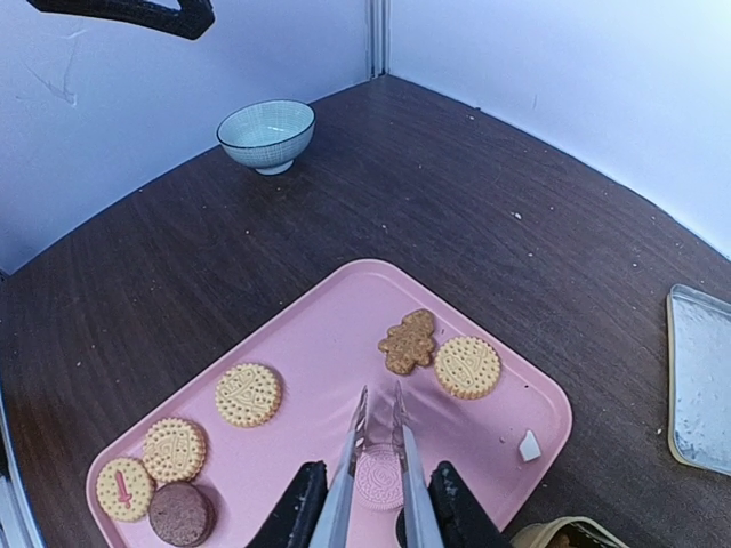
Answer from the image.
> If I tell someone standing where the camera is to look left of the round cookie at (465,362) to find the shallow silvery rectangular lid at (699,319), is that correct advice?
no
> Would the shallow silvery rectangular lid have to move leftward in the image to sit directly above or below the round cookie?
yes
